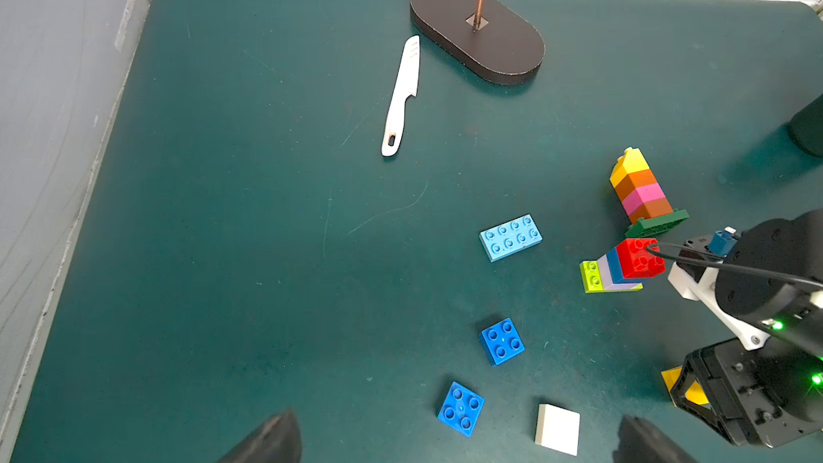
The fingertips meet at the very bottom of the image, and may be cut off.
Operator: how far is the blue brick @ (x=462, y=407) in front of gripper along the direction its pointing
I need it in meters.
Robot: 0.141 m
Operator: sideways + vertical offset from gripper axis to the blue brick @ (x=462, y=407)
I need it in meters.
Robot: 0.003 m right / 0.161 m down
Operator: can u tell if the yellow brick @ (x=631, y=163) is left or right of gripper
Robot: right
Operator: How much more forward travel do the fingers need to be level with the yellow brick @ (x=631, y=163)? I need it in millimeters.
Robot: 331 mm
